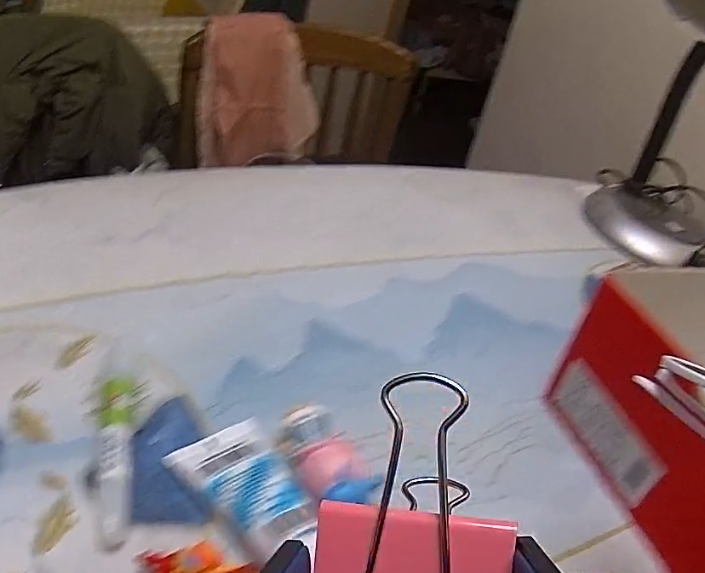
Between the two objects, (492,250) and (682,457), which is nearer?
(682,457)

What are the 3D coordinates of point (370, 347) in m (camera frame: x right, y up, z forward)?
(0.013, -0.043, 0.447)

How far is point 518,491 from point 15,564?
0.947 feet

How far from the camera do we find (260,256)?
20.42 inches

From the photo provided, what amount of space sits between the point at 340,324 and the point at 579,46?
87.8 cm

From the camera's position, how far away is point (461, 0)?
3828 millimetres

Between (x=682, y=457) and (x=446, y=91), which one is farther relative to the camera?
(x=446, y=91)

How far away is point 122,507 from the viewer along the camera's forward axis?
293mm

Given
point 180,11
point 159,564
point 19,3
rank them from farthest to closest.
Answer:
point 19,3
point 180,11
point 159,564

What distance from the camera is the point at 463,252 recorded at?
590 mm

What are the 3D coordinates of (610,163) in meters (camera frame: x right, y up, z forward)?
(0.440, 0.229, 1.039)

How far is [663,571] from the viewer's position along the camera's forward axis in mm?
323

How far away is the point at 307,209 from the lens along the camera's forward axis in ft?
1.96

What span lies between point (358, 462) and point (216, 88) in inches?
36.48

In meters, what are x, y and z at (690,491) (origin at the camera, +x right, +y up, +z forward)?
(0.192, -0.111, 0.311)

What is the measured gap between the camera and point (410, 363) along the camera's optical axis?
443 mm

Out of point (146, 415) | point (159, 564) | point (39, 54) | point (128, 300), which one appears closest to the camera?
point (159, 564)

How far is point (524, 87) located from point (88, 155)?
2.817 feet

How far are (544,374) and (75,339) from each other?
13.34 inches

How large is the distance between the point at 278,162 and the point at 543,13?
0.60 meters

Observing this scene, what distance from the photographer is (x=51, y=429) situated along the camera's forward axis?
33.5cm

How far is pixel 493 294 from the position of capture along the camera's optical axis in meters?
0.54

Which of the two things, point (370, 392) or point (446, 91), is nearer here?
point (370, 392)
